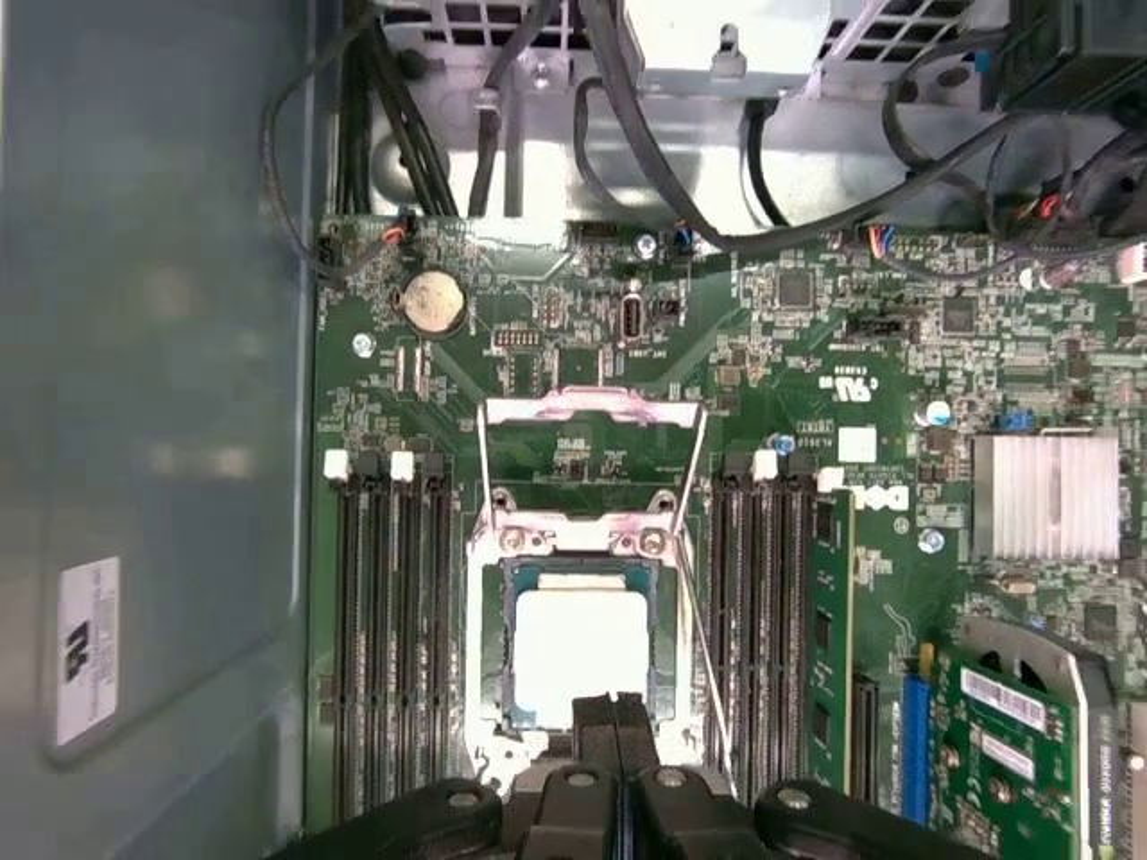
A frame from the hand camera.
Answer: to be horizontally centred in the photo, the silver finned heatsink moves left.
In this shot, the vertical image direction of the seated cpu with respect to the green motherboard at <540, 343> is down.
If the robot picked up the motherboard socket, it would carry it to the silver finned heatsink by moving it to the right in the frame.
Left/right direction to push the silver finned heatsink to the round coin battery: left.
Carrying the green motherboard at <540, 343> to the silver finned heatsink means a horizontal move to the right in the frame.
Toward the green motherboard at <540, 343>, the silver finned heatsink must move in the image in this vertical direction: up.
